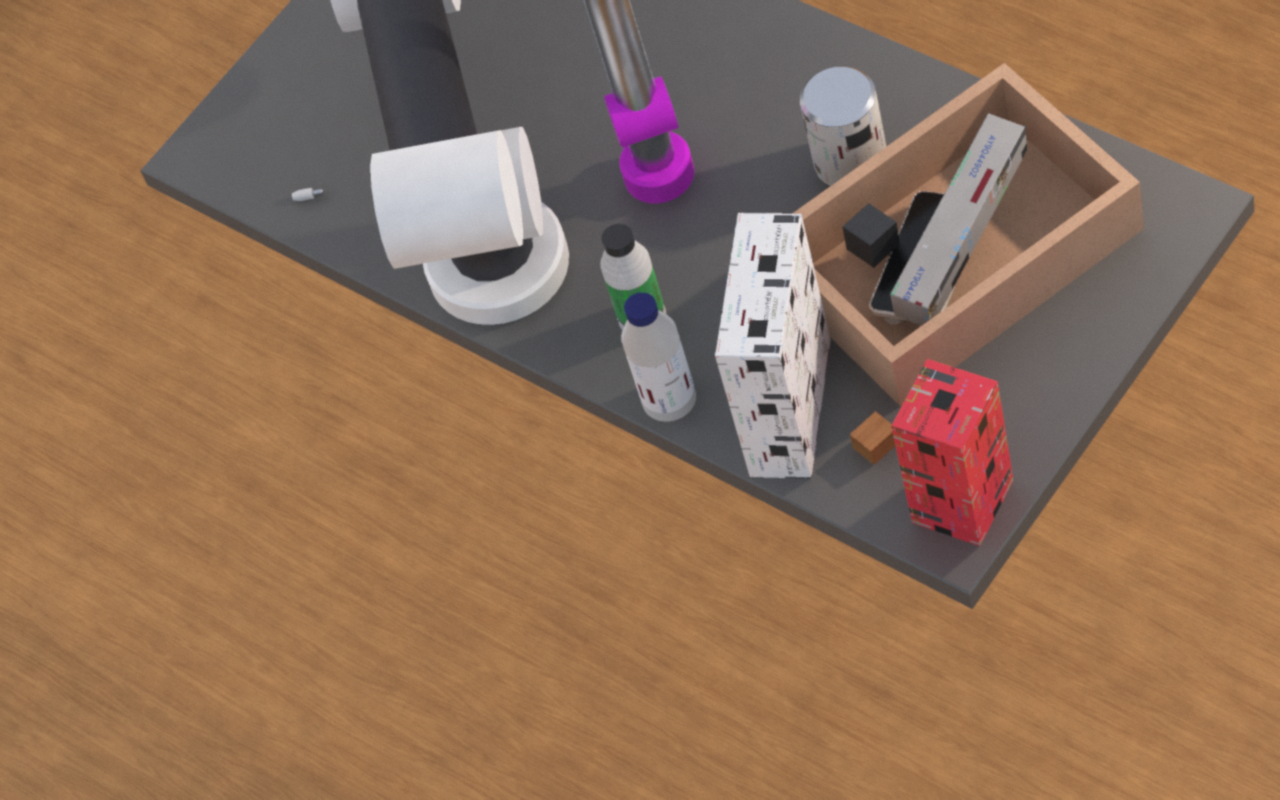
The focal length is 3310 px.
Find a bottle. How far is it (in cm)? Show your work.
Pixel: (657, 360)
Edges: (629, 364), (682, 348)
Apparent span = sqrt((682 - 629)^2 + (364 - 348)^2) = 55 px
Physical span: about 5.2 cm
Distance = focal length * physical span / apparent span = 3310 * 5.2 / 55 = 312.9 cm
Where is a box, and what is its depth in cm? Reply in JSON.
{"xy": [953, 451], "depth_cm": 289.2}
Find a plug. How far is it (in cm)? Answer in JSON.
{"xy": [306, 194], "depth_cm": 337.5}
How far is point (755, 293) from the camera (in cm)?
296.4
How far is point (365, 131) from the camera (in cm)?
342.0
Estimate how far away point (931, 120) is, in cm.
320.1
